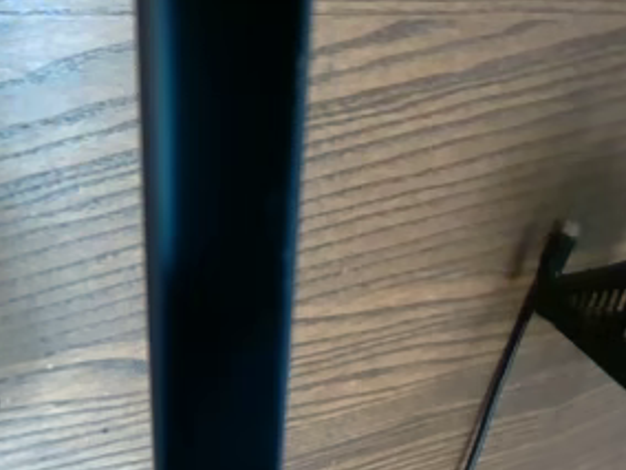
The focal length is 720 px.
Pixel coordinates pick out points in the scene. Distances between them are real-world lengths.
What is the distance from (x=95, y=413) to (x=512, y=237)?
226 millimetres

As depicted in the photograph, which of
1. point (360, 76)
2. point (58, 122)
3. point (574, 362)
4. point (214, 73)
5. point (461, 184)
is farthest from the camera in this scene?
point (574, 362)

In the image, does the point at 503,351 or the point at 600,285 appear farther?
the point at 503,351

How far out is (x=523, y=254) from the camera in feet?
1.272

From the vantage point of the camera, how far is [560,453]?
442 mm

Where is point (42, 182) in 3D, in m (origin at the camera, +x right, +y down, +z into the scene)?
(-0.096, -0.019, 0.246)

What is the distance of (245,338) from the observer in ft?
0.180

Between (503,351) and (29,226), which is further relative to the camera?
(503,351)

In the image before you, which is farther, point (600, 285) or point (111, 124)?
point (600, 285)

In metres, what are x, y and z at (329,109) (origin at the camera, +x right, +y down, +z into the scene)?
(0.006, -0.052, 0.306)

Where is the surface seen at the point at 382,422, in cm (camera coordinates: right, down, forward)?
(3.4, 9.3, 35.7)

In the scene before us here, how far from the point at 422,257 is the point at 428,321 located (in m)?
0.034

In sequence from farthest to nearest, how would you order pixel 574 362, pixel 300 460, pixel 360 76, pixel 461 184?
pixel 574 362 > pixel 461 184 > pixel 300 460 > pixel 360 76

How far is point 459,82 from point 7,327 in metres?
0.225

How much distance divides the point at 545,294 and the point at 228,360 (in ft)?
1.156

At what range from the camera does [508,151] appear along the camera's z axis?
367mm

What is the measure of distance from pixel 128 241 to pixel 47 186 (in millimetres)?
38

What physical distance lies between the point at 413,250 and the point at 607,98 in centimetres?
14.1

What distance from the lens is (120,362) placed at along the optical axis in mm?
274

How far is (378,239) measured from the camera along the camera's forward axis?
1.095 ft

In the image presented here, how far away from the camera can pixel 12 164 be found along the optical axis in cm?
23.9

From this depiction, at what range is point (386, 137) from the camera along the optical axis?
1.069 ft

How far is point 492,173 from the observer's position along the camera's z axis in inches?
14.35
